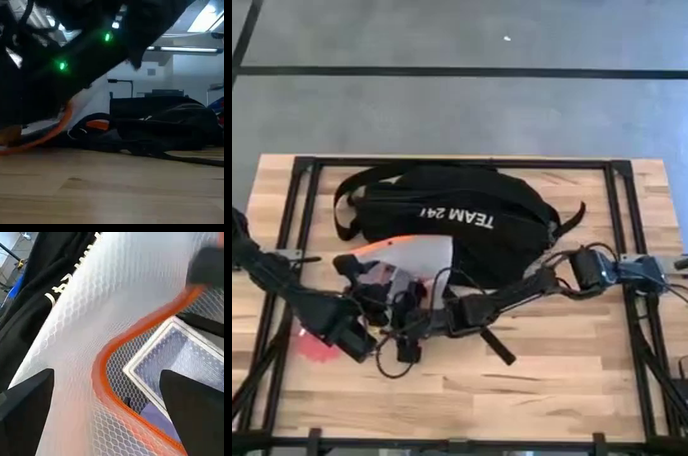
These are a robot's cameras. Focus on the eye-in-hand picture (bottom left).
Horizontally, the flat card box seen at [195, 366] is offset from the gripper to the right.
The forward distance from the fingertips along the gripper's axis to the flat card box seen at [195, 366] is 7.2 cm.
